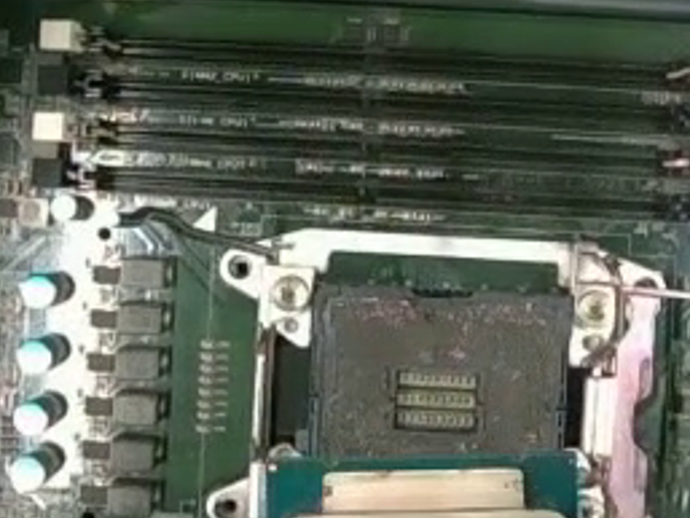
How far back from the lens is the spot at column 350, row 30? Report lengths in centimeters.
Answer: It's 24.7 cm away.
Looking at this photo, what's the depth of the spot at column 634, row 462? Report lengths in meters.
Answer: Maybe 0.242 m.
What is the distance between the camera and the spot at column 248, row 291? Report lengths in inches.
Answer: 9.8 in.
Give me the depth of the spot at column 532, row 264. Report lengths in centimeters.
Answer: That's 24.7 cm.
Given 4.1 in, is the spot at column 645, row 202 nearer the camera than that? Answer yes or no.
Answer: No
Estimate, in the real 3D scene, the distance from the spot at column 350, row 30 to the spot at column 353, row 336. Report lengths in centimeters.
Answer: approx 7.1 cm
